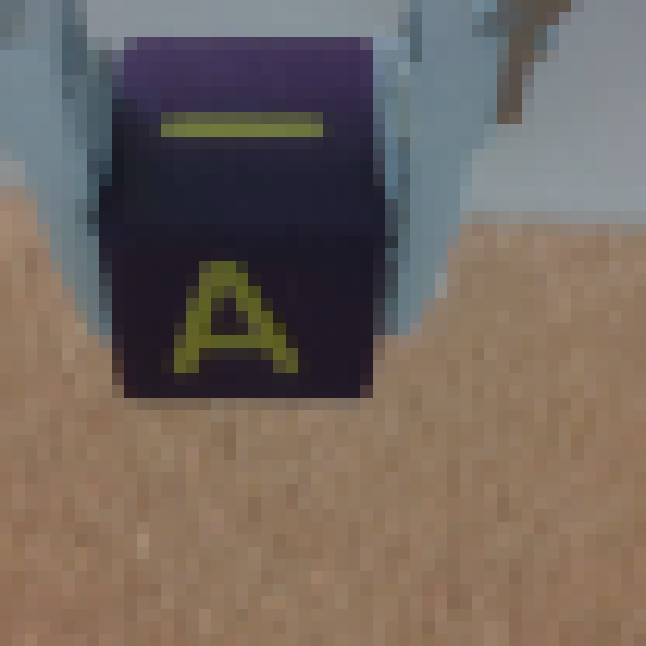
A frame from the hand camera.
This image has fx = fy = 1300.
From the camera's point of view, is point <192, 416> more than 770 mm away? Answer in JSON.
=> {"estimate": false}
How far is point <478, 180> from where the picture was taken? Use mm. Answer in JSON.
=> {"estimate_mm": 486}
Distance from point <565, 204> to point <204, 490>? Use mm. Answer in JSON.
=> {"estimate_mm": 179}
Looking at this photo, would you say point <565, 204> is nearer to the camera than point <31, 590>? Answer in JSON.
=> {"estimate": false}
What's the depth to point <267, 428>? Use mm. Answer in JSON.
=> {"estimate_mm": 435}
Guess how far point <366, 465> is from the lens. Use mm. Answer in JSON.
=> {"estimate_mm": 426}
